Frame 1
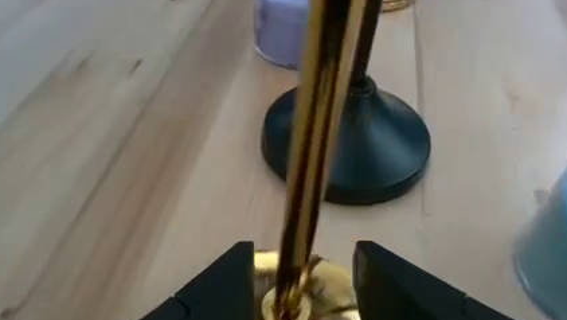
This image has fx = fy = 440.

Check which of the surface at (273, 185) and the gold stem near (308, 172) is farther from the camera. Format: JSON {"value": "surface at (273, 185)"}
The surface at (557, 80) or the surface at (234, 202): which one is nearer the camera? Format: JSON {"value": "surface at (234, 202)"}
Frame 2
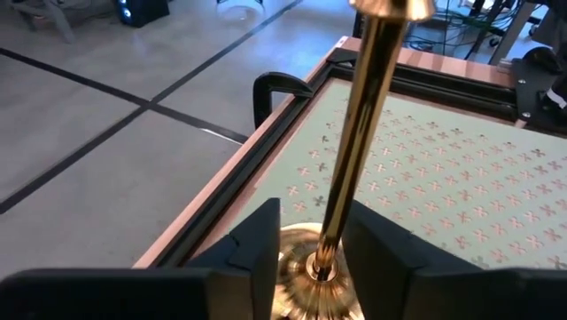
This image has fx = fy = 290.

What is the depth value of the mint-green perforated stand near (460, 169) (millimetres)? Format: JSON {"value_mm": 174}
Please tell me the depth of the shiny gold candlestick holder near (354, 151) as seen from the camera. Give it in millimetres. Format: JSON {"value_mm": 70}
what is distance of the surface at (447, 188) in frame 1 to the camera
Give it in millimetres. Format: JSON {"value_mm": 179}
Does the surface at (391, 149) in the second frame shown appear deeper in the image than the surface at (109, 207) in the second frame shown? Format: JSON {"value": false}
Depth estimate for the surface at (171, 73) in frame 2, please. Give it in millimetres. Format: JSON {"value_mm": 2508}
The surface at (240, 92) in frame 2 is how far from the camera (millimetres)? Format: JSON {"value_mm": 2268}
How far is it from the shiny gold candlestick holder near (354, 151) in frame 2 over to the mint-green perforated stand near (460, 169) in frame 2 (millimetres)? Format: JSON {"value_mm": 138}
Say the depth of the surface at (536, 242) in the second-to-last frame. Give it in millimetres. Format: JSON {"value_mm": 143}
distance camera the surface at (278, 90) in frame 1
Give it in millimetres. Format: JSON {"value_mm": 220}
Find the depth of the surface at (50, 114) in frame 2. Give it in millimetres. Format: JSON {"value_mm": 2133}
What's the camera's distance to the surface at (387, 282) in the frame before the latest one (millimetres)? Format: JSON {"value_mm": 84}
